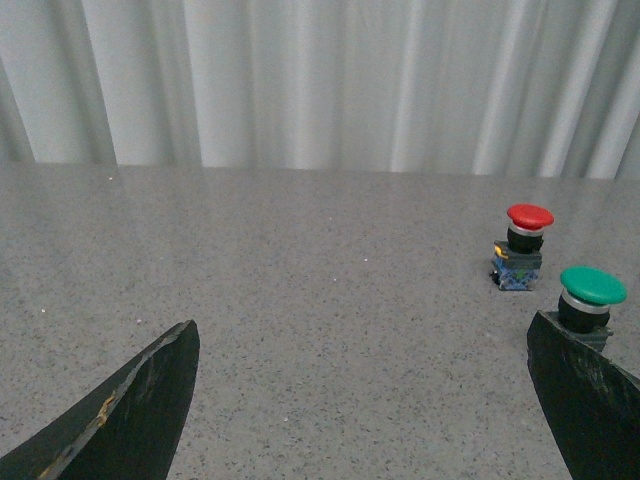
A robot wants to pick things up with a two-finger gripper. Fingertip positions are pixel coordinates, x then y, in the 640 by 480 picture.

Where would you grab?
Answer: [[534, 298], [631, 334]]

